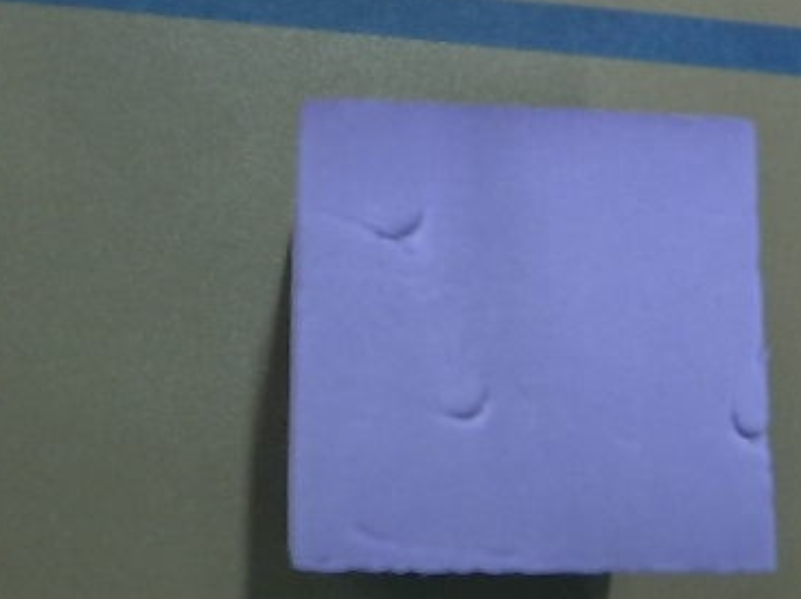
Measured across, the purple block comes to 6.1cm.
